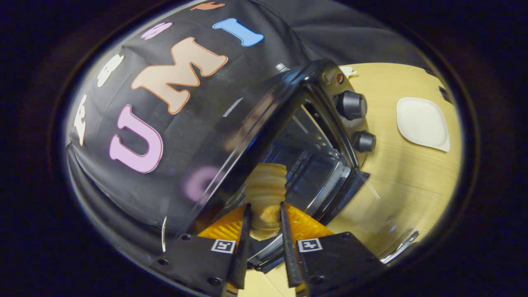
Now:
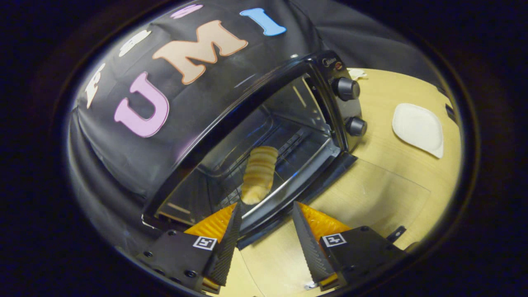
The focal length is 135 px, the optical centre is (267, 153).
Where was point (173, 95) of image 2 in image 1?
[163, 127]
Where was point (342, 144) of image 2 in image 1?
[352, 162]
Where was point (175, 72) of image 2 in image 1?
[159, 102]
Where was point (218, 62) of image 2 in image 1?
[201, 85]
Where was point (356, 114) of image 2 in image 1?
[363, 129]
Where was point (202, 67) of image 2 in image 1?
[186, 92]
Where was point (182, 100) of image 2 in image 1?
[173, 131]
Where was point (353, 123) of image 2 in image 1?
[362, 140]
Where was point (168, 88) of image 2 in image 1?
[156, 119]
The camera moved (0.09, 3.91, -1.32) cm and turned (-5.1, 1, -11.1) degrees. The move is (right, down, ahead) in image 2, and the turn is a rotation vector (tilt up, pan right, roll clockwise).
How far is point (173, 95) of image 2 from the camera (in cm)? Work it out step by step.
Match in image 1: (163, 127)
Lens distortion: too large to triangulate
Depth by eye ≈ 40.2 cm
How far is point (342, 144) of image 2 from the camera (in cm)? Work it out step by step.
Match in image 1: (352, 162)
Lens distortion: too large to triangulate
Depth by eye ≈ 18.0 cm
